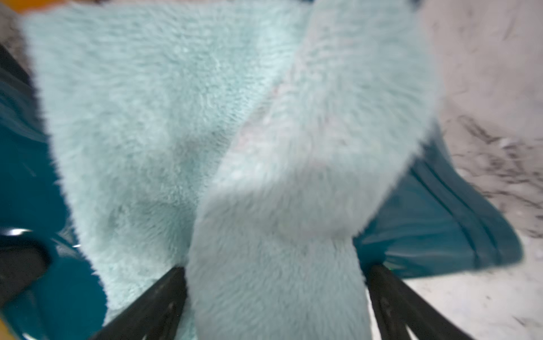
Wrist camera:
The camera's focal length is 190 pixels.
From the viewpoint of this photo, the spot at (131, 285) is 9.4 centimetres away.
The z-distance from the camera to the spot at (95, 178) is 7.3 centimetres.
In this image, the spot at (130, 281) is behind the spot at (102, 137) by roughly 2.5 centimetres.
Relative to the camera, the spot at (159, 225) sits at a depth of 8.6 centimetres.
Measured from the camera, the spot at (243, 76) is 6.7 centimetres away.
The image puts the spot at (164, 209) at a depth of 8.5 centimetres.
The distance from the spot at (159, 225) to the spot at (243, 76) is 7.1 centimetres.
